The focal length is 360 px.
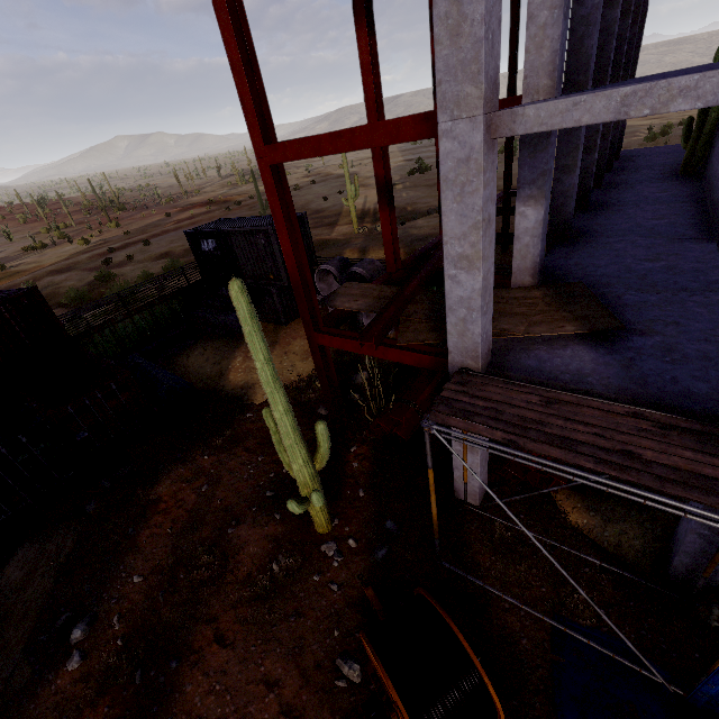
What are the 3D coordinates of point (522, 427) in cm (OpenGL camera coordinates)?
(229, -95, -503)

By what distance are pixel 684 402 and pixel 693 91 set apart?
395 cm

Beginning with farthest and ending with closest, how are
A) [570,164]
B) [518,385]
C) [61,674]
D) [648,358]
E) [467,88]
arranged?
[570,164], [61,674], [648,358], [518,385], [467,88]

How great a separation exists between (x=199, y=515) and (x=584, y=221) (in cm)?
1583

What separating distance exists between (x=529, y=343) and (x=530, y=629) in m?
5.20

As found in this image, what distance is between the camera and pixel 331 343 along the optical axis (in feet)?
28.4

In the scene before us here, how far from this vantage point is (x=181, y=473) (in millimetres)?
10773

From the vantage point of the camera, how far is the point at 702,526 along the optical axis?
5594 millimetres

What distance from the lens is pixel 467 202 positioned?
16.6 ft

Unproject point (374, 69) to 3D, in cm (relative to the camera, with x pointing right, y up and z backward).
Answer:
(38, 725, -898)

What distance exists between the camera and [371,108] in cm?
918

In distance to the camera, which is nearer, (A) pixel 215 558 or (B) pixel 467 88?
(B) pixel 467 88

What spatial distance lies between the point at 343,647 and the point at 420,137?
28.5 feet

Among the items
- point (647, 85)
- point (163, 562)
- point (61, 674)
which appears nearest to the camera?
point (647, 85)

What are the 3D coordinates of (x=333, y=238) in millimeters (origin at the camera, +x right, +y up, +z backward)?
(-2520, 11527, -34312)

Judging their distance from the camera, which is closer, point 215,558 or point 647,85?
point 647,85

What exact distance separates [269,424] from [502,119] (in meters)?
6.50

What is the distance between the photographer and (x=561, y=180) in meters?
10.9

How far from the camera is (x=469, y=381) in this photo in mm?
6098

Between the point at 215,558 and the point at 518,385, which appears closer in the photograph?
the point at 518,385

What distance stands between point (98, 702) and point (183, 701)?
1755mm

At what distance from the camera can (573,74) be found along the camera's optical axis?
9.55m

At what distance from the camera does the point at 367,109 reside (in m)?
9.24
